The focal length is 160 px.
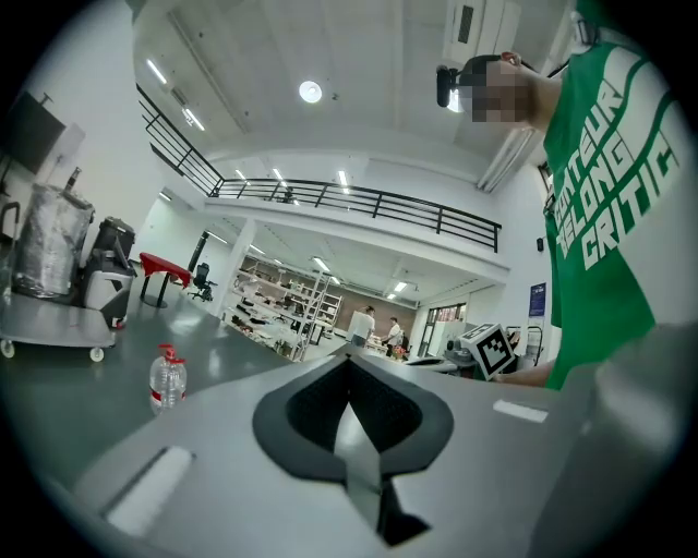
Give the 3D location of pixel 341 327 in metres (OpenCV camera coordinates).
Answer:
(-0.350, 2.420, 7.164)

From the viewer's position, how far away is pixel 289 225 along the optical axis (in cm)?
316.4

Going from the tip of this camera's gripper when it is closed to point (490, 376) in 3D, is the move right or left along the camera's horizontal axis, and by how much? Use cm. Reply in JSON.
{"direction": "right", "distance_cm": 20.4}

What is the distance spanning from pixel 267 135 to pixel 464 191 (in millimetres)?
6281

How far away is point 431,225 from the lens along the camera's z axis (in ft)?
9.894

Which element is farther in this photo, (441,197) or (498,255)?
(441,197)

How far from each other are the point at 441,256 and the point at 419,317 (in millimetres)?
4947

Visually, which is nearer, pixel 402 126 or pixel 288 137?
pixel 402 126

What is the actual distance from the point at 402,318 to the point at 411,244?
5033mm

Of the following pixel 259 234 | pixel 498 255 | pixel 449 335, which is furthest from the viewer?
pixel 259 234

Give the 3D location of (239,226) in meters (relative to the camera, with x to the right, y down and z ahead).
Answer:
(-3.980, -1.723, 5.176)

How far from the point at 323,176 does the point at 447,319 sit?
7.226 meters

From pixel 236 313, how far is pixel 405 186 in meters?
4.757

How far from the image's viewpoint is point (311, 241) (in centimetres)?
449.5

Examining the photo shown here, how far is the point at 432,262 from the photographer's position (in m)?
2.724

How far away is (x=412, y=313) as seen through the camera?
6.946 metres

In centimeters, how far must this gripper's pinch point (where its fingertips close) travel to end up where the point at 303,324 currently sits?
290.9

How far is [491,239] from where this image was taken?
2.732 meters

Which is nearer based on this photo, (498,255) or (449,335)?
(498,255)

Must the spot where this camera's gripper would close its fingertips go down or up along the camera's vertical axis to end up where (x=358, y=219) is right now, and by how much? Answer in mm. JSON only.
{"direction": "up", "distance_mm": 1039}

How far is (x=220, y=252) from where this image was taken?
7.070 metres

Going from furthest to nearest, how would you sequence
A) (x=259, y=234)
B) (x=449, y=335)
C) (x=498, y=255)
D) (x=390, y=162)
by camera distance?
(x=259, y=234) > (x=390, y=162) > (x=449, y=335) > (x=498, y=255)

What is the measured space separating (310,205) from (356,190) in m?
1.115

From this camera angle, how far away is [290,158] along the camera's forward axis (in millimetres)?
5736

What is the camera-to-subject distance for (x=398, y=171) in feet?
11.925

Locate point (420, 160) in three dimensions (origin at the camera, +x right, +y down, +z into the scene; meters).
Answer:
(1.730, -2.773, 3.382)

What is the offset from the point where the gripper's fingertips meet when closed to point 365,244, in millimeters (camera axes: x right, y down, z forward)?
(283, -579, 2808)
